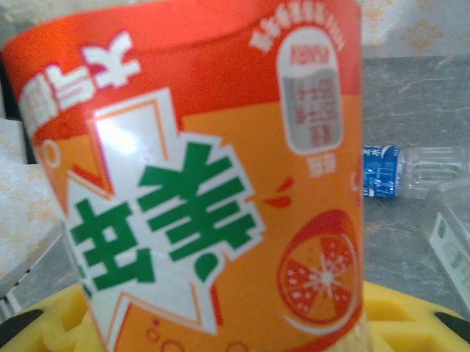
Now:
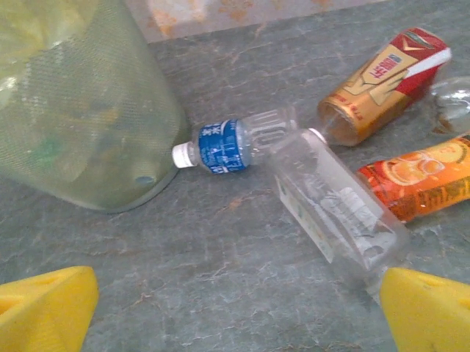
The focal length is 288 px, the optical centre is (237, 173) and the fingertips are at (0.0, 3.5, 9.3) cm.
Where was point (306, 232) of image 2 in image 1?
[455, 285]
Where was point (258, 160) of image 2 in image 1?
[413, 194]
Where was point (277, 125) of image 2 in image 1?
[451, 164]
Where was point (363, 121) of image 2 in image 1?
out of view
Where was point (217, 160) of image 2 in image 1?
[369, 181]
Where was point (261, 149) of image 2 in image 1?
[421, 183]
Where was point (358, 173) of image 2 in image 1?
out of view
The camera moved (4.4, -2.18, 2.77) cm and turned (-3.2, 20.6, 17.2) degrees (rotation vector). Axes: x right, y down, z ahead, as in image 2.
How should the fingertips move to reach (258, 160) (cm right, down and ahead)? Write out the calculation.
Same point in image 1: (413, 194)
Lens distortion: small
Without the rotation = (413, 194) rotated by (3.2, -20.6, -17.2) degrees = (290, 144)
Shift in x = 290 − 258 = 32 px
Pixels from centre = 290 − 237 = 53 px
Depth = (focal length × move right − pixels from centre × move ahead) / shift = (288 × 4.4 − 53 × 2.77) / 32 = (1267.2 − 146.81) / 32 = 1120.39 / 32 = 35.0 cm
Right of the camera = (x − centre x) × depth / focal length = (258 − 237) × 35.0 / 288 = 2.6 cm
Down from the camera = (y − centre y) × depth / focal length = (160 − 173) × 35.0 / 288 = -1.6 cm
Offset = (right, down, depth) − fingertips = (2.6, -1.6, 35.0) − (0.0, 3.5, 9.3) = (2.6, -5.1, 25.7) cm
If I closed now, would that point be between the fingertips? no
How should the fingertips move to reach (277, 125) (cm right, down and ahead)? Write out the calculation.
Same point in image 1: (451, 164)
Lens distortion: small
Without the rotation = (451, 164) rotated by (3.2, -20.6, -17.2) degrees = (310, 111)
Shift in x = 310 − 277 = 33 px
Pixels from centre = 310 − 237 = 73 px
Depth = (focal length × move right − pixels from centre × move ahead) / shift = (288 × 4.4 − 73 × 2.77) / 33 = (1267.2 − 202.21) / 33 = 1064.99 / 33 = 32.3 cm
Right of the camera = (x − centre x) × depth / focal length = (277 − 237) × 32.3 / 288 = 4.5 cm
Down from the camera = (y − centre y) × depth / focal length = (125 − 173) × 32.3 / 288 = -5.4 cm
Offset = (right, down, depth) − fingertips = (4.5, -5.4, 32.3) − (0.0, 3.5, 9.3) = (4.5, -8.9, 23.0) cm
If I closed now, would that point be between the fingertips? no
